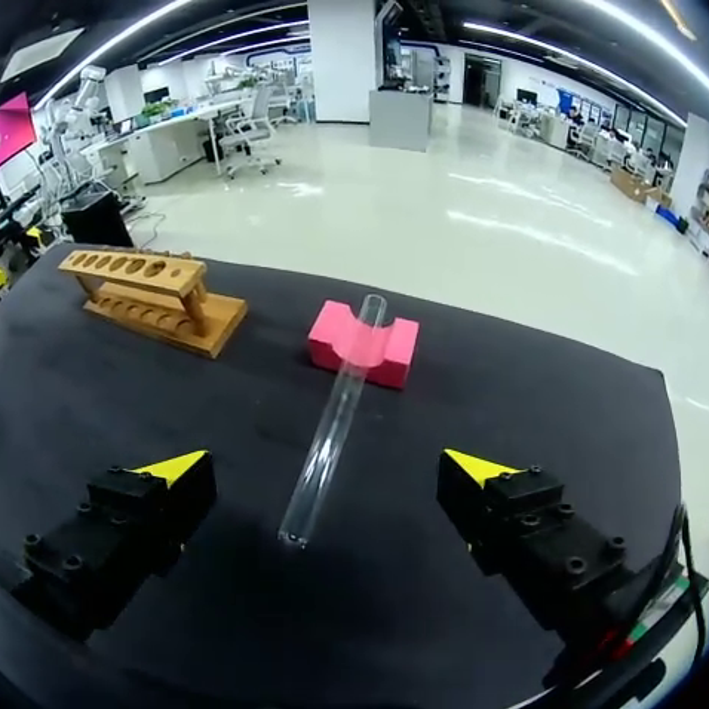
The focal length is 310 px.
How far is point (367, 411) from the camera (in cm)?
23.6
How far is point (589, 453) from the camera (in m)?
0.195
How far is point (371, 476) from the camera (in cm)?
20.3
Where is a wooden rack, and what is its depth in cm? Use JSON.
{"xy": [138, 300], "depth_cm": 31.0}
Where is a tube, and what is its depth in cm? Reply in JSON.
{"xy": [297, 527], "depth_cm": 18.0}
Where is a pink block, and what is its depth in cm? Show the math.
Location: (386, 355)
Opposite edges: (310, 331), (412, 357)
Size in pixels = √((412 − 310)² + (357 − 331)²) = 105 px
Physical size ≈ 7.9 cm
Distance from the camera = focal length × physical size ÷ size in pixels = 310 × 7.9 ÷ 105 = 23.3 cm
